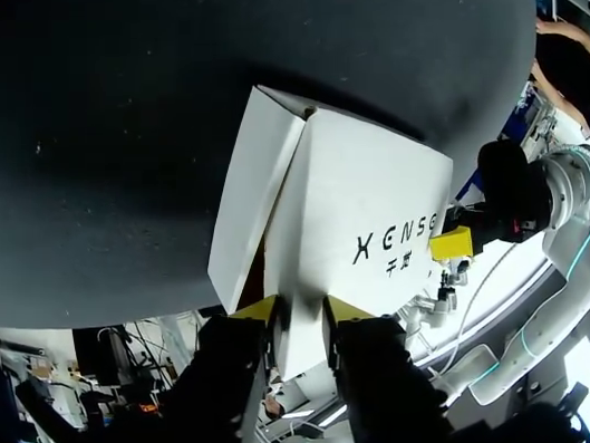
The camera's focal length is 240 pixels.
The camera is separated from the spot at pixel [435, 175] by 0.16 meters.
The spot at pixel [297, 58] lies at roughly 0.09 meters from the camera.
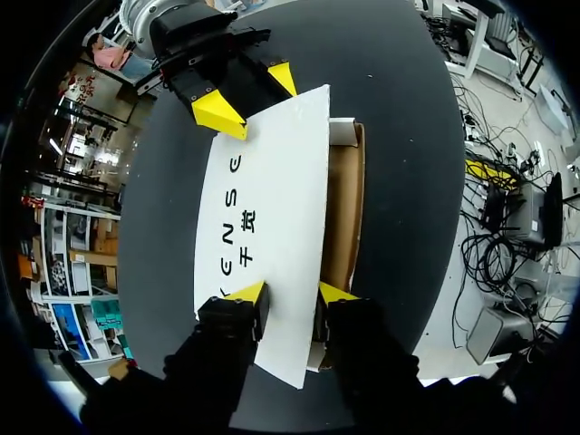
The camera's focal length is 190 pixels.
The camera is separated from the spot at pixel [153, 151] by 0.32 meters.
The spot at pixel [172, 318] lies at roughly 0.24 meters from the camera.
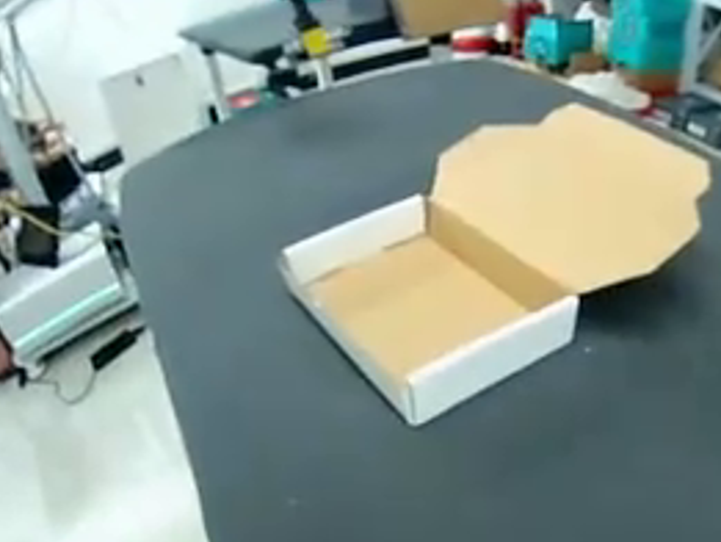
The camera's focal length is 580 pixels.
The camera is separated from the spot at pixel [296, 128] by 0.88 meters.
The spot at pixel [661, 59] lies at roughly 2.58 meters from the camera.
